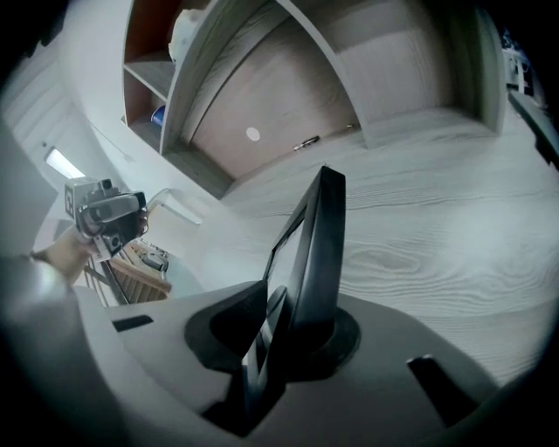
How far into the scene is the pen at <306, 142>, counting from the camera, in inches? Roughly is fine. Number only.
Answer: 14
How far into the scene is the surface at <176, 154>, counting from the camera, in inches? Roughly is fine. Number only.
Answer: 18
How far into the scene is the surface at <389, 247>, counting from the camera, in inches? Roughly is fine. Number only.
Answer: 4
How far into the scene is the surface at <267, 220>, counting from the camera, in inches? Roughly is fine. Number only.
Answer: 10
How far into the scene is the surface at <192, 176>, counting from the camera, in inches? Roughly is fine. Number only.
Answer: 21
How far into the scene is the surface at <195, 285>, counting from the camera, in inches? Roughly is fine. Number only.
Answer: 12
